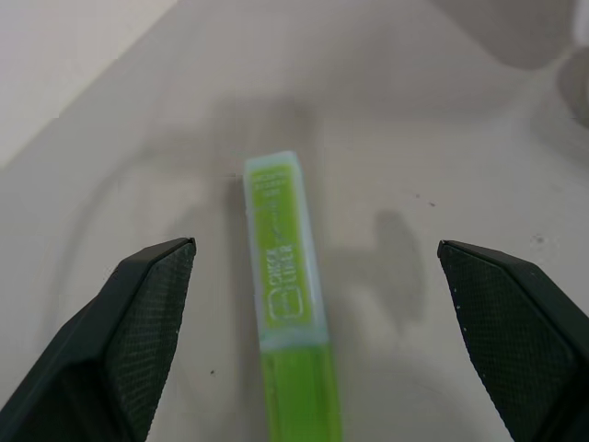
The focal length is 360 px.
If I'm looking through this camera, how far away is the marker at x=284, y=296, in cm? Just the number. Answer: 12.2
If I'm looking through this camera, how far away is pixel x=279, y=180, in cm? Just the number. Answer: 13.8
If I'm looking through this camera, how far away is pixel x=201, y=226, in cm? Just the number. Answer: 15.5
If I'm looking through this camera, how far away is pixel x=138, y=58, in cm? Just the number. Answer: 19.6
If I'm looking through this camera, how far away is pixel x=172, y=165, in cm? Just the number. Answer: 17.0
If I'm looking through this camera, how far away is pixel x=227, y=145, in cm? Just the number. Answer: 16.8
